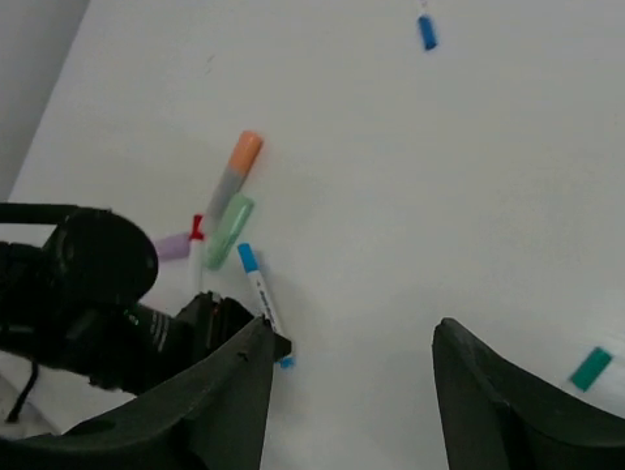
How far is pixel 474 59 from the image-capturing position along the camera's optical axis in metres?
0.430

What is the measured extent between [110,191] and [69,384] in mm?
244

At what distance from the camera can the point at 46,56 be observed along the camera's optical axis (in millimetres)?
917

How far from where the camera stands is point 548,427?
0.067 m

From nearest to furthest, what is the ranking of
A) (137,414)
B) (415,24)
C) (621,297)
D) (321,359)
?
(137,414) < (621,297) < (321,359) < (415,24)

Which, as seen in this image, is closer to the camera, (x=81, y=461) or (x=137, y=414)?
(x=81, y=461)

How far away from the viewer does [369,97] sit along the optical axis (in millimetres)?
484

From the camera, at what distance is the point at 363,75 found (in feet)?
1.626

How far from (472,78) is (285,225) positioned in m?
0.216

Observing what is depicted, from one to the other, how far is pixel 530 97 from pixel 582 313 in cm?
17.4

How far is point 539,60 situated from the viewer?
0.394 meters

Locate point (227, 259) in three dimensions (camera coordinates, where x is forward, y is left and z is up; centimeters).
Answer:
(53.6, 8.6, -2.5)

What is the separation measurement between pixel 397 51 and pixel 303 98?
0.356ft

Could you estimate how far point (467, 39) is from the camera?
1.437 ft

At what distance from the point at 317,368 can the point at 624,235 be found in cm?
26.1

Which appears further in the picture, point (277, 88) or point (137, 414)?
point (277, 88)

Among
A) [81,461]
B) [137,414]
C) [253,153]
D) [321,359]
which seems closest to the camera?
[81,461]

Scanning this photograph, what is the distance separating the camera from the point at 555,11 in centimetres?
39.8

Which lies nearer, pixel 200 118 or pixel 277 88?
pixel 277 88

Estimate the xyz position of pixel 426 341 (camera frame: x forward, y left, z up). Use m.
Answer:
(0.389, -0.088, -0.082)

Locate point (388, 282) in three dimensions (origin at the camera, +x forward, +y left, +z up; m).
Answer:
(0.421, -0.063, -0.039)

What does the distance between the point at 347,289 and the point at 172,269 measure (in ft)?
0.753

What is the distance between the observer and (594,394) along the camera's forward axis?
1.023 feet
